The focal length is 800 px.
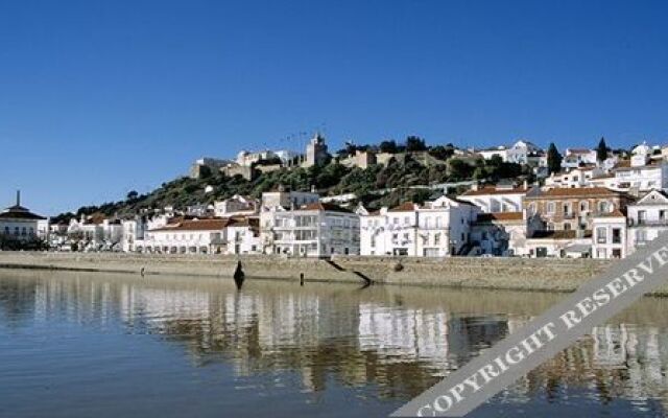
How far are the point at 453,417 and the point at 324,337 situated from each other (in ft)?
49.4

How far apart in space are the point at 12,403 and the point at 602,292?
12455mm

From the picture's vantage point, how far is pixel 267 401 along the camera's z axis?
57.1 ft

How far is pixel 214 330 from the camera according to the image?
30.2 m

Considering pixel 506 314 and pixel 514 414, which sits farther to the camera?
pixel 506 314

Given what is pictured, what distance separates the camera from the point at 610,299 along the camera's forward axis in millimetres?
13211

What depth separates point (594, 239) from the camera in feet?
192

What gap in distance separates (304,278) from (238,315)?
27.1 m

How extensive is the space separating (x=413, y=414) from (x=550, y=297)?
33.8 meters

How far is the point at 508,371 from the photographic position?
59.8ft

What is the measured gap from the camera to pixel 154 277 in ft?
233

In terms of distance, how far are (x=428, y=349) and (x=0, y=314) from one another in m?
21.6

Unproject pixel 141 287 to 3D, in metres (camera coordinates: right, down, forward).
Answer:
(-13.75, 5.63, 56.88)

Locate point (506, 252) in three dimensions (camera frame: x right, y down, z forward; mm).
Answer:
(14602, 3662, 67312)

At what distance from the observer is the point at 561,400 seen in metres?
17.3

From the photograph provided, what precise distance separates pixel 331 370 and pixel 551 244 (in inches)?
1802

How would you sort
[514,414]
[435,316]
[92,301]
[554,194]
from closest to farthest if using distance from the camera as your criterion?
[514,414], [435,316], [92,301], [554,194]

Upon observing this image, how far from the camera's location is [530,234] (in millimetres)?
66438

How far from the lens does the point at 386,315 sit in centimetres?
3625

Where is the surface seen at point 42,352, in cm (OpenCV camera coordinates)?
(-898, 442, 2450)

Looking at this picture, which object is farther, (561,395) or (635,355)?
(635,355)

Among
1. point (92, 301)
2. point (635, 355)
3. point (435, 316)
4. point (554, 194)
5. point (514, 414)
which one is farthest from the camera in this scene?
point (554, 194)

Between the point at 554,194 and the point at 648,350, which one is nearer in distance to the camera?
the point at 648,350
